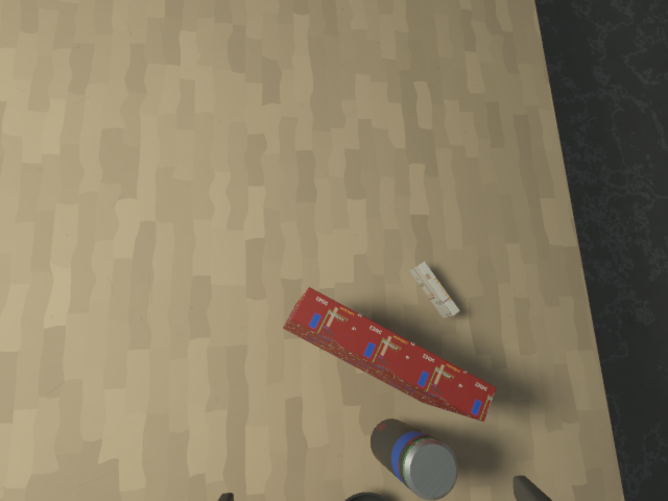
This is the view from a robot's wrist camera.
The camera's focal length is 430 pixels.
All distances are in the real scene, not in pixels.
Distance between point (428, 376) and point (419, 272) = 18.5 cm
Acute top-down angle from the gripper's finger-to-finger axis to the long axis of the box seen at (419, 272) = 58°
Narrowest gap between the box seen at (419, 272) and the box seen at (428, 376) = 7.7 cm
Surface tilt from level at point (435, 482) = 0°
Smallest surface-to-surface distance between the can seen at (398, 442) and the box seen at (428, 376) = 3.2 cm
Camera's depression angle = 74°
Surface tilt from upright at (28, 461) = 90°
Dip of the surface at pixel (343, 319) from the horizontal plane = 0°
